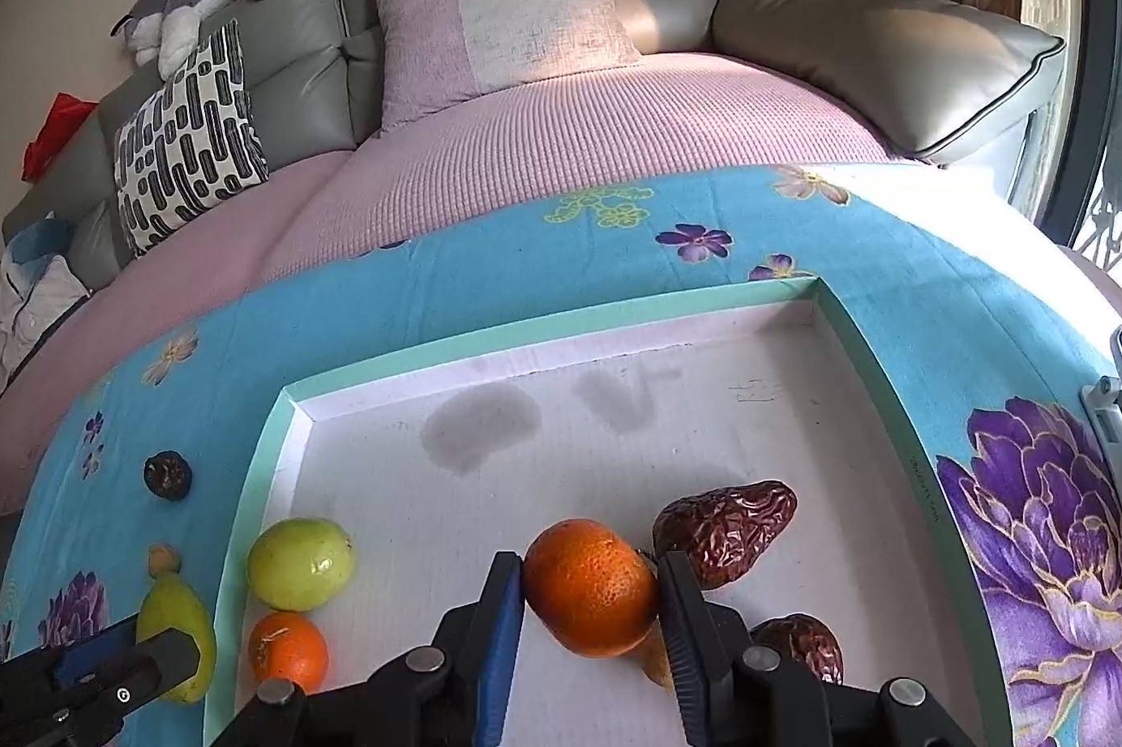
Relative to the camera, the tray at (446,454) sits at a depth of 0.226 m.
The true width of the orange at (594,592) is 0.035 m.
